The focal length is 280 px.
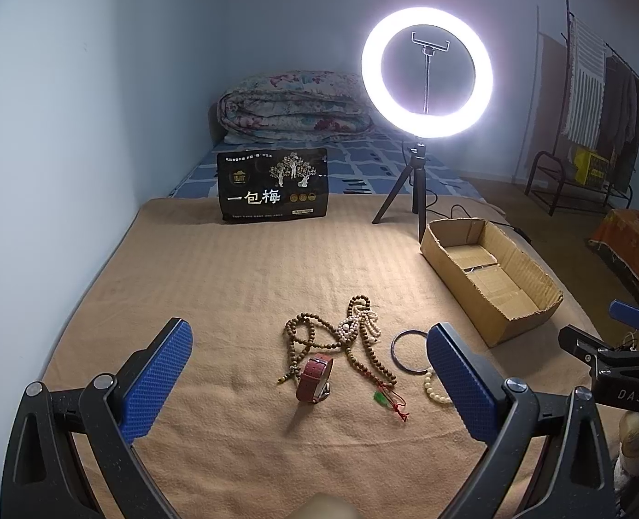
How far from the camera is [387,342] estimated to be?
1.208 feet

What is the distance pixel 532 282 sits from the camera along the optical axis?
16.27 inches

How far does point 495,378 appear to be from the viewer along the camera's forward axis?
7.1 centimetres

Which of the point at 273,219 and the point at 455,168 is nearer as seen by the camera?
the point at 273,219

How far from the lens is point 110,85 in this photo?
39.8 centimetres

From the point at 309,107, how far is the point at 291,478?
125.2 centimetres

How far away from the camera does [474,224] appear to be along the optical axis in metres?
0.529

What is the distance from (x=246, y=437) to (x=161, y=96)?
33.92 inches

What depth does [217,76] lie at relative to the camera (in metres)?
1.110

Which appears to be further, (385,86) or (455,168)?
(455,168)

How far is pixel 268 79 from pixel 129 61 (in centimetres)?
70.5

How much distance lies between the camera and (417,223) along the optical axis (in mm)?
634

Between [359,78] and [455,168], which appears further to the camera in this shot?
[455,168]

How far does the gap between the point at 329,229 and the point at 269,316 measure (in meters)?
0.259

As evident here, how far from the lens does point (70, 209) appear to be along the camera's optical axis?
1.159 feet

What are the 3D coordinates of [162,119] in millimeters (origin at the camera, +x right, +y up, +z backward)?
(-464, 410, -671)

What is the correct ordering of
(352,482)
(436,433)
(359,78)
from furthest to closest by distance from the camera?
(359,78)
(436,433)
(352,482)

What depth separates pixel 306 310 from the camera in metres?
0.412

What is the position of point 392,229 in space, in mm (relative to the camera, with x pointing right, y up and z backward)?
(160, 65, -607)

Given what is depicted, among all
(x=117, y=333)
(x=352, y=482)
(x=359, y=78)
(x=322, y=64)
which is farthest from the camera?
(x=322, y=64)

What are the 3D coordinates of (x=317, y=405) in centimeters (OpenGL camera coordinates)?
(-0.1, -16.8, -29.7)

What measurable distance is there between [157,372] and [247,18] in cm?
178.9

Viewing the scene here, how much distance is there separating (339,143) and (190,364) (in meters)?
1.124
